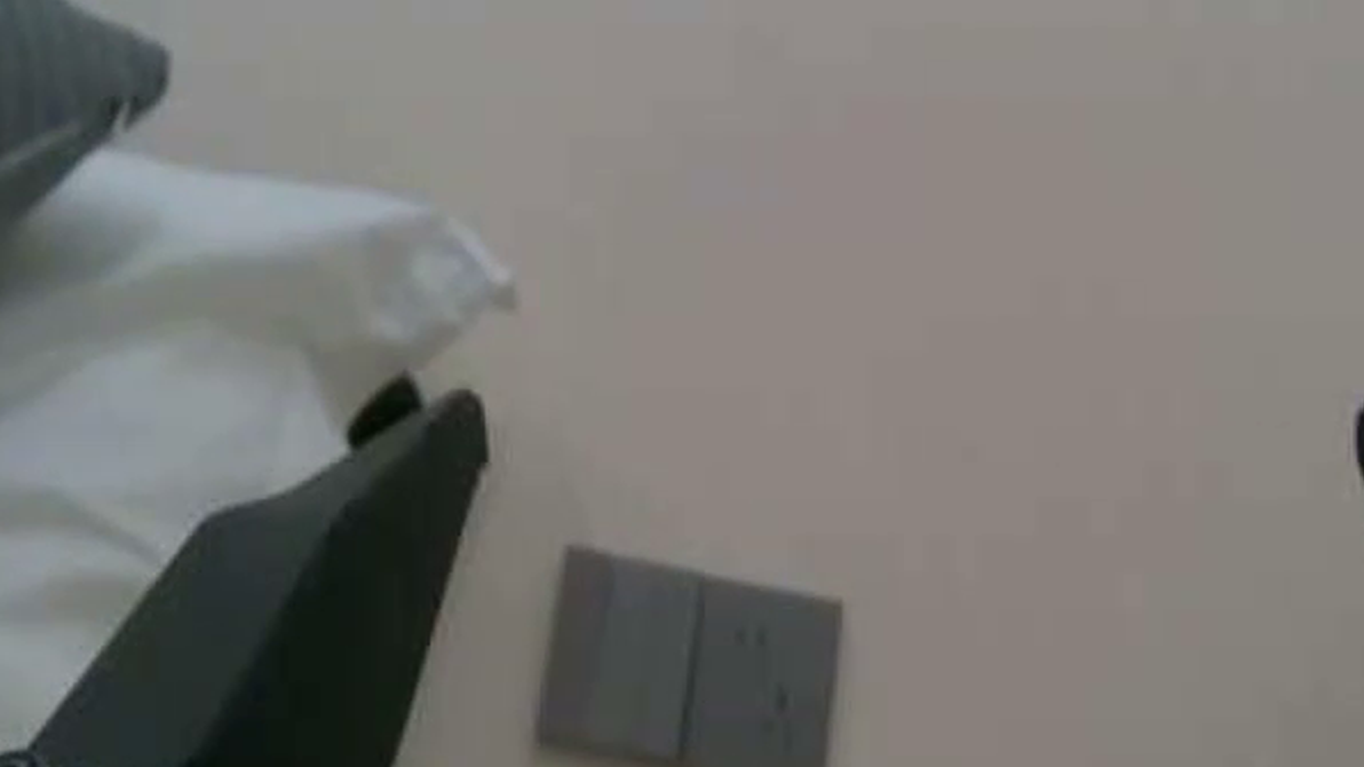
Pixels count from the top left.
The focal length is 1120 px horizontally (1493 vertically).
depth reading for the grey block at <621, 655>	25.7 inches
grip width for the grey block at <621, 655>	3.2 inches
